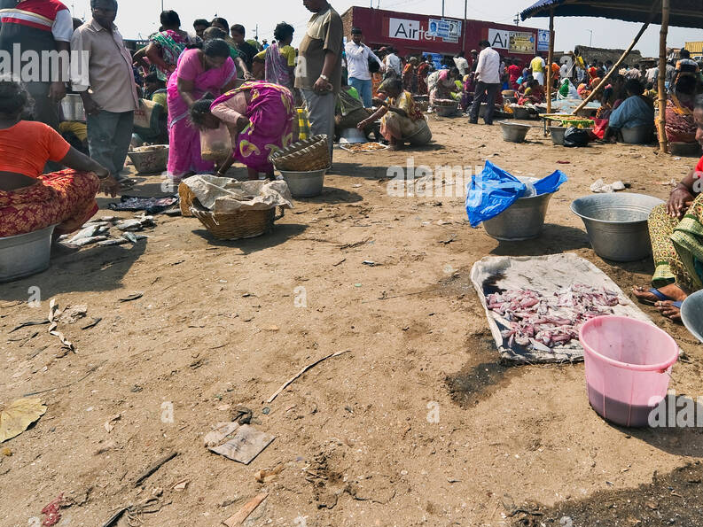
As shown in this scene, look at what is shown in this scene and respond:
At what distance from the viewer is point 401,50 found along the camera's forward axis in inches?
1008

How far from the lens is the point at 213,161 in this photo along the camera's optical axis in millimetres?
5521

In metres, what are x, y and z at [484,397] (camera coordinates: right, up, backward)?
(0.62, -0.61, -2.33)

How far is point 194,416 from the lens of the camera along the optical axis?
244cm

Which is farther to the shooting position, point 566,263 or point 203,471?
point 566,263

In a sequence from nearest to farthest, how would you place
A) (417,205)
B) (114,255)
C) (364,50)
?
(114,255), (417,205), (364,50)

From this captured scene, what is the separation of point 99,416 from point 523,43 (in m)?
30.7

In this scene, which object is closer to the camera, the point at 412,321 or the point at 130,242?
the point at 412,321

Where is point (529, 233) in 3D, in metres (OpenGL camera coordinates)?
(1.47, 0.25, -4.01)

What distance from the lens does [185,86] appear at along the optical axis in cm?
549

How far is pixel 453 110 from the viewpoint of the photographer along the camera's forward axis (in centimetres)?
1335

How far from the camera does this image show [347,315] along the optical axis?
10.4 feet

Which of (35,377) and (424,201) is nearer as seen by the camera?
(35,377)

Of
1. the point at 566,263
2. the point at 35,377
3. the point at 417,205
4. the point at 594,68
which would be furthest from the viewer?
the point at 594,68

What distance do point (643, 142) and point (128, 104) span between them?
7.97 metres

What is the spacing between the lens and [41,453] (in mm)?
2335

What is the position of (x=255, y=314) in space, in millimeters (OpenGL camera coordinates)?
(-550, -300, -3281)

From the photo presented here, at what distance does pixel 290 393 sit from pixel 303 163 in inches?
137

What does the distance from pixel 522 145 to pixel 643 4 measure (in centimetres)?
397

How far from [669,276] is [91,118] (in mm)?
5790

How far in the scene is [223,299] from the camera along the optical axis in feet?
11.5

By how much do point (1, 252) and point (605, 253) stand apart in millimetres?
4194

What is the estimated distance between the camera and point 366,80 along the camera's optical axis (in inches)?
387
